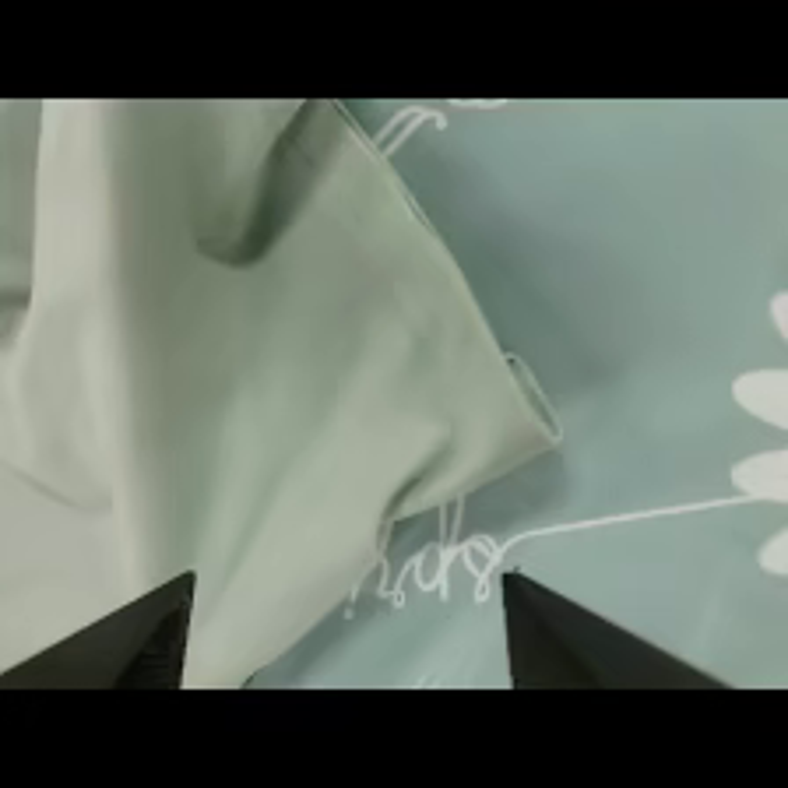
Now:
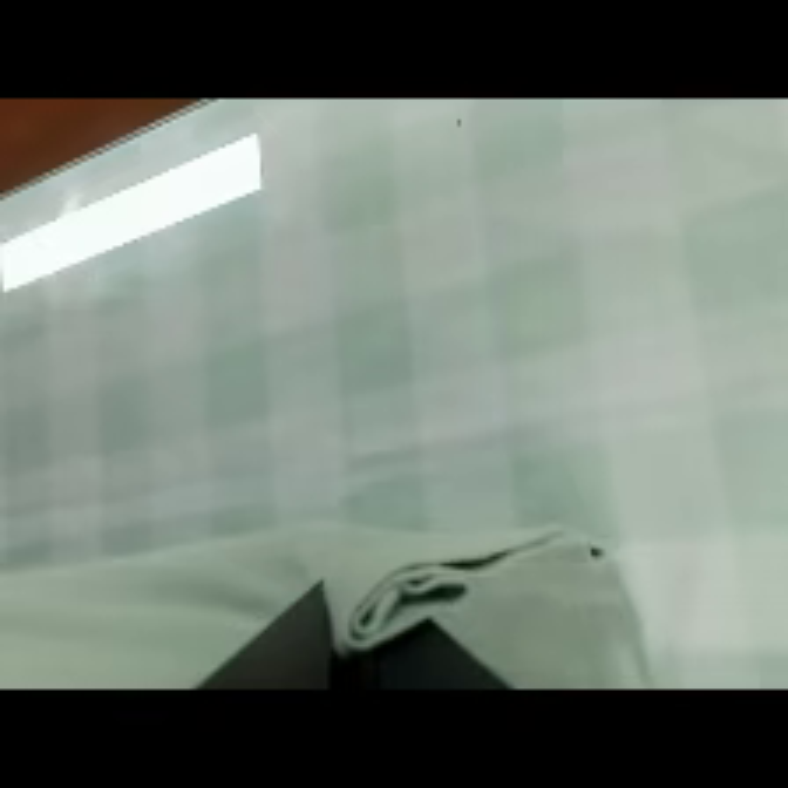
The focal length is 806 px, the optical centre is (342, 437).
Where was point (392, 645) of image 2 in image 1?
on the gripper
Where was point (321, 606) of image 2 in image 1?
on the gripper
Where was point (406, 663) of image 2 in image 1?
on the gripper
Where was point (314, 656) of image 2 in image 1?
on the gripper
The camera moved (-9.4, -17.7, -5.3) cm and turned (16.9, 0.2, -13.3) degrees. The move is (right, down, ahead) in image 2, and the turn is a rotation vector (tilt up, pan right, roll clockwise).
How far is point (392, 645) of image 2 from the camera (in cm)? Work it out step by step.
Same point in image 1: it moves with the camera, so can't triangulate
Estimated depth ~ 15.0 cm
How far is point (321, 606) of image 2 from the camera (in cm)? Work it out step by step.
Same point in image 1: it moves with the camera, so can't triangulate
Estimated depth ~ 17.0 cm
